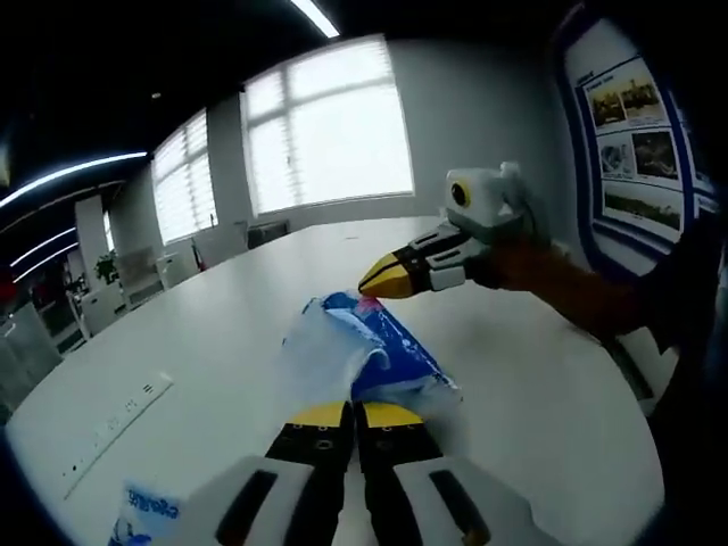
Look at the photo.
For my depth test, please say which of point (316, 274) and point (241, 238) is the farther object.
Point (241, 238).
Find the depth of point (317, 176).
2.18 meters.
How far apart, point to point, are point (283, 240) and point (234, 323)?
0.98 meters.
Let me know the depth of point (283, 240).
1.30 meters.
